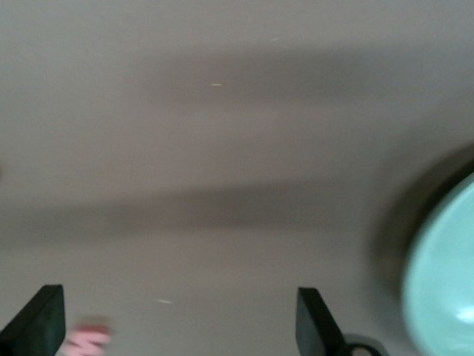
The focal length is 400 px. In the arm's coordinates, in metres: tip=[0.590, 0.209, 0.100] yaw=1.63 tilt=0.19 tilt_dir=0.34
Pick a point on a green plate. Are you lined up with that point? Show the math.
Green plate: pixel (463, 313)
Where the gripper would land: (183, 195)
Error right in the picture ≈ 0.214 m
Error up in the picture ≈ -0.105 m
Picture right, in the arm's axes = (cos(yaw), sin(yaw)) = (cos(1.63), sin(1.63)) = (-0.059, 0.998)
Picture up, in the arm's axes = (-sin(yaw), cos(yaw)) = (-0.998, -0.059)
Move = error right * picture right + error up * picture up = 0.214 * (-0.059, 0.998) + (-0.105) * (-0.998, -0.059) = (0.092, 0.220) m
New position = tip + move = (0.590, 0.209) + (0.092, 0.220) = (0.682, 0.429) m
Length of the move = sqrt(0.092^2 + 0.220^2) = 0.238 m
Lined up (within 0.02 m)? 0.238 >= 0.02, so no
